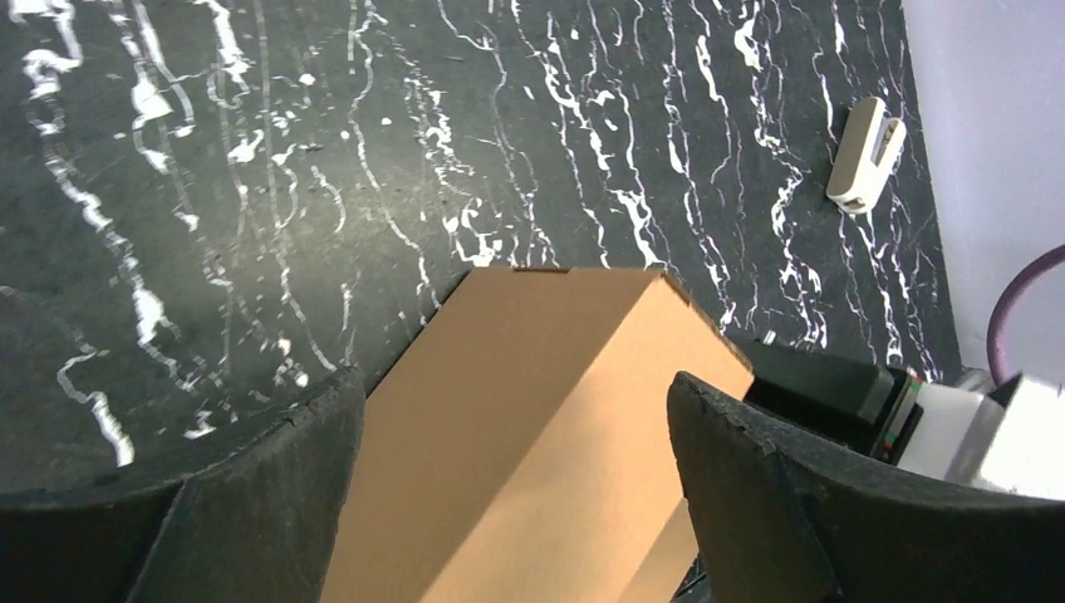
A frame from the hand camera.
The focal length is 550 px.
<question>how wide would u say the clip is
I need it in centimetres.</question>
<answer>5.5 cm</answer>
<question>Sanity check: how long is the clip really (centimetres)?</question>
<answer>10.4 cm</answer>
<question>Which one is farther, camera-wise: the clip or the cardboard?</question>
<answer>the clip</answer>
